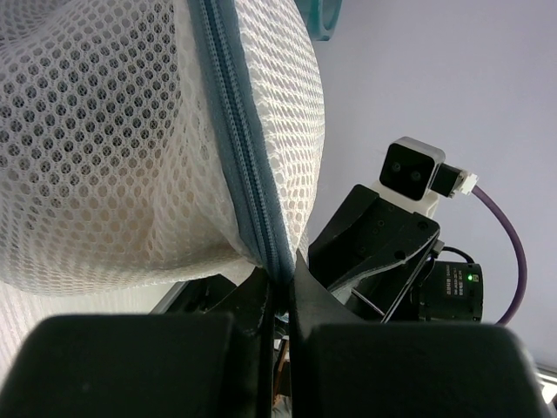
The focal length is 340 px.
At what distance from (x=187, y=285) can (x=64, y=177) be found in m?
0.326

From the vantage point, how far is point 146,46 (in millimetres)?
115

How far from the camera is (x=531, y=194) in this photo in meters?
0.614

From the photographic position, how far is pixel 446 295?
0.289 metres

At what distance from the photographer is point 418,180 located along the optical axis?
274 millimetres

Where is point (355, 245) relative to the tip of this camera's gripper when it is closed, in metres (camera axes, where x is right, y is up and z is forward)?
(0.052, -0.006, 0.091)

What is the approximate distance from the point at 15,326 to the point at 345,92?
576 mm

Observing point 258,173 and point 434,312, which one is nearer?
point 258,173

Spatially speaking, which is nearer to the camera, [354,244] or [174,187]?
[174,187]

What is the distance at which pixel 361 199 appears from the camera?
10.39 inches

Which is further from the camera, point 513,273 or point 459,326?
point 513,273

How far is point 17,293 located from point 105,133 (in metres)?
0.128

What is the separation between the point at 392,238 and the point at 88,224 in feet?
0.614

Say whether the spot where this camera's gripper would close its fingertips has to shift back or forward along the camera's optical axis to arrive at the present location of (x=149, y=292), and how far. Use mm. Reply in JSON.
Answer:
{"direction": "forward", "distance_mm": 185}

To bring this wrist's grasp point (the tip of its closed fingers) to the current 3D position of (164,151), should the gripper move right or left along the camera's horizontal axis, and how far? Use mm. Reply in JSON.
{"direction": "left", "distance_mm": 40}

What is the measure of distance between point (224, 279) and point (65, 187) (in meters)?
0.360

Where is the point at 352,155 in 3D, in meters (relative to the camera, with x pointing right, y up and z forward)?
(0.133, 0.107, 0.663)

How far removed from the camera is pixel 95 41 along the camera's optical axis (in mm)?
112

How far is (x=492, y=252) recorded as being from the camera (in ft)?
2.232

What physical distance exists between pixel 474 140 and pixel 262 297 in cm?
63.0

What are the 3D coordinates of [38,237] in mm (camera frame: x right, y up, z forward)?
(-88, -10, 122)

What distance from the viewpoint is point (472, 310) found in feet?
0.919

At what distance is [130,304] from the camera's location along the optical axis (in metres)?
0.304

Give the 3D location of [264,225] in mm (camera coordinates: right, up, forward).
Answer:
(-6, -4, 102)

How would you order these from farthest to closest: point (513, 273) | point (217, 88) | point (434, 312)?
point (513, 273), point (434, 312), point (217, 88)

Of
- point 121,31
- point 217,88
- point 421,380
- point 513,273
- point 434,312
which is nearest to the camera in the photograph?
point 421,380

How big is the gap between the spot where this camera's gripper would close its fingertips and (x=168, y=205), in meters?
0.054
